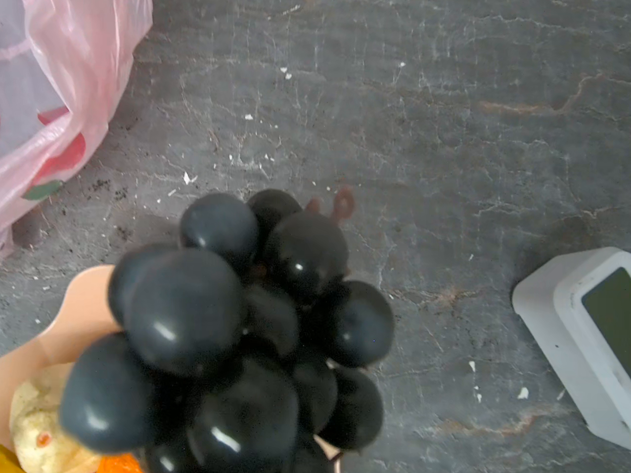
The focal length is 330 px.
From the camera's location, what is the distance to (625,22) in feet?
1.261

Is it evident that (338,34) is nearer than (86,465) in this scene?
No

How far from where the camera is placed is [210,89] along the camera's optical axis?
0.294m

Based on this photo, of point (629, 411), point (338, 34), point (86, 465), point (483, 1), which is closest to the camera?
point (86, 465)

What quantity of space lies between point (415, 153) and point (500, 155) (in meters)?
0.079

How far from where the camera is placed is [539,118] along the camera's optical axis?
0.352 meters

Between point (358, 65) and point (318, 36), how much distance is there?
0.046 m

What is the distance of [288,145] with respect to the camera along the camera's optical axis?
0.985 feet

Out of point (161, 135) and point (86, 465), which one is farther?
point (161, 135)

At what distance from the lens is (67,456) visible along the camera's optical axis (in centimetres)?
15.1

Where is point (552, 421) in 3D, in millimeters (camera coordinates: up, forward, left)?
(-146, 311, -193)

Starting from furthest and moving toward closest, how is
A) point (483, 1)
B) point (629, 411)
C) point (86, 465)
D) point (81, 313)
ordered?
point (483, 1)
point (629, 411)
point (81, 313)
point (86, 465)

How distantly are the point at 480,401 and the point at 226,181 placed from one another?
27.8 cm

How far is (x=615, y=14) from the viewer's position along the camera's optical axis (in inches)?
15.11

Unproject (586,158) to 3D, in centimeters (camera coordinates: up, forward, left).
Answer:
(6.6, 35.4, -24.2)

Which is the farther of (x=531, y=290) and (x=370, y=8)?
(x=370, y=8)

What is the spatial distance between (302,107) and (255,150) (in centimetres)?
5.8

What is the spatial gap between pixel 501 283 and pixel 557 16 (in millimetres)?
252

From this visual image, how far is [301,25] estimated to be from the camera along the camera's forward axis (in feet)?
1.048

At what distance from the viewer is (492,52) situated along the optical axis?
0.353m

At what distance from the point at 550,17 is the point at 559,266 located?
0.755ft

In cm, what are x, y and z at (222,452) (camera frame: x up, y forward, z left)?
(-3.8, 5.9, 1.8)

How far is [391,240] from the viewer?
30.6 cm
